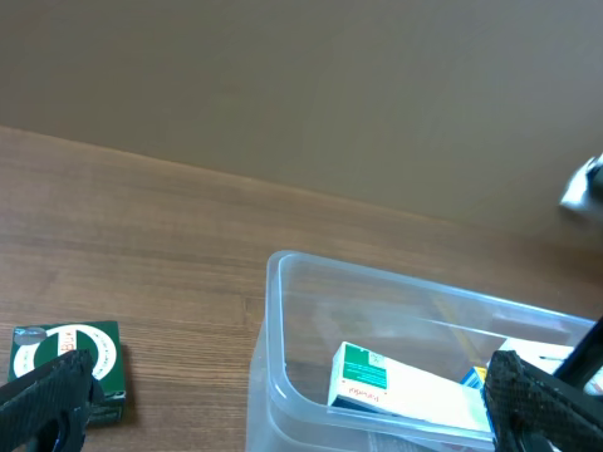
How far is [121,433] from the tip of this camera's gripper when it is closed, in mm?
202

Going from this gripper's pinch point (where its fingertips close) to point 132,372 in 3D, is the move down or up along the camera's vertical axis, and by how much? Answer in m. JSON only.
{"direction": "down", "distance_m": 0.068}

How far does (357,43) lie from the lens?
52.7 cm

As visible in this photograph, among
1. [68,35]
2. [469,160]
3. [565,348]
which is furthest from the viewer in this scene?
[469,160]

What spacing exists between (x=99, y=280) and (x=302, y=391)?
193 mm

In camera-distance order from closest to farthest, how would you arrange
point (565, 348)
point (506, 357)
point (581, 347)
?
1. point (506, 357)
2. point (581, 347)
3. point (565, 348)

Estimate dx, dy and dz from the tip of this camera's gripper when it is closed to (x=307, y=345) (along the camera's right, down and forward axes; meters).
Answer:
(0.007, 0.065, 0.240)

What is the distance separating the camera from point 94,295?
0.328 m

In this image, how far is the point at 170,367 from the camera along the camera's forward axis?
0.293 metres

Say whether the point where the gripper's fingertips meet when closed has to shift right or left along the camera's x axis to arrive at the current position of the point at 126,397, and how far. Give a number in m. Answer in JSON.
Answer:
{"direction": "left", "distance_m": 0.111}

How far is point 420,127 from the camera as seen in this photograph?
60.7 centimetres

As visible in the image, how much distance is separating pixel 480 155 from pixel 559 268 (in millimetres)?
240

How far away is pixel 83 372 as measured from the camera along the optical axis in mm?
90

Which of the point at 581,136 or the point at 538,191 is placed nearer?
the point at 581,136

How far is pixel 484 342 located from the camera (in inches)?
13.82

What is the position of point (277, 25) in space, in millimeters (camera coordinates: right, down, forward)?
(-31, -248, 502)

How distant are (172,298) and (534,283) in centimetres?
52.2

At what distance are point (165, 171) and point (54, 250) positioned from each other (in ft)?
0.722

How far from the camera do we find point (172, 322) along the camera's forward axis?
0.330 metres

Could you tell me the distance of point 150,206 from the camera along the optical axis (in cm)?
46.6

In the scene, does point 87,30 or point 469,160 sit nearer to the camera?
point 87,30

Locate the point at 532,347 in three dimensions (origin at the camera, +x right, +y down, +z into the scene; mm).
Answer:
(185, 97, 329)

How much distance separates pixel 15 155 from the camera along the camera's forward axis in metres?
0.470

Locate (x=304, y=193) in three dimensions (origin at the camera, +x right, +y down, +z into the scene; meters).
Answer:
(0.004, -0.049, 0.629)

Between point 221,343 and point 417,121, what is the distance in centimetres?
43.8

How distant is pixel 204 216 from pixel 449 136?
387mm

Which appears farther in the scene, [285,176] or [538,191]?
[538,191]
